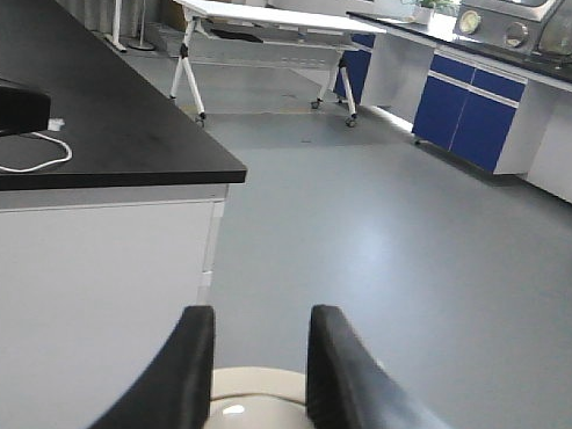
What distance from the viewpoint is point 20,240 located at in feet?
2.812

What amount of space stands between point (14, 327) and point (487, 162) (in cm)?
330.8

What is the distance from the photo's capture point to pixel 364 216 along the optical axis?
9.457 feet

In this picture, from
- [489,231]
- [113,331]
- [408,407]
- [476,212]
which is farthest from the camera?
[476,212]

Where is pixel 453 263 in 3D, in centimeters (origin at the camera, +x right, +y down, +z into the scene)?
(73.6, 21.8, 258.6)

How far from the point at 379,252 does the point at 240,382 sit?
2.428 meters

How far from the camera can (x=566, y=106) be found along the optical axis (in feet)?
11.739

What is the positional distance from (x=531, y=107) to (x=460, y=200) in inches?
29.90

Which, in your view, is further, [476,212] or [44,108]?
[476,212]

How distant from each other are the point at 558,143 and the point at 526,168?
24.8 cm

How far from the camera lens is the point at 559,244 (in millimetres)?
3034

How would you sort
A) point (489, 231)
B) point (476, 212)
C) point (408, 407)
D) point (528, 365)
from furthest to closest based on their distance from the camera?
point (476, 212)
point (489, 231)
point (528, 365)
point (408, 407)

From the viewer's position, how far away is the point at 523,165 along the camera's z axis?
3770mm

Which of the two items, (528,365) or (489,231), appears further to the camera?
(489,231)

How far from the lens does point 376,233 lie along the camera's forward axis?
272.3cm

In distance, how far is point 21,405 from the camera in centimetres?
100.1

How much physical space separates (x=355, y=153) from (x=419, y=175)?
17.38 inches

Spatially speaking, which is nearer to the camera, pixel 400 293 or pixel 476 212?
pixel 400 293

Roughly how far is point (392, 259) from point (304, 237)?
0.392 meters

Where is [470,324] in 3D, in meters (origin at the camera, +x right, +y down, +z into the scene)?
(0.673, 0.402, 2.152)

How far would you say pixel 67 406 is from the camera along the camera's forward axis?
105.3 cm

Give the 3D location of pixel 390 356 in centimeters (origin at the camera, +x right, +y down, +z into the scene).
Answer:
(33.4, 45.8, 187.5)

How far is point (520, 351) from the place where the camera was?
6.723ft
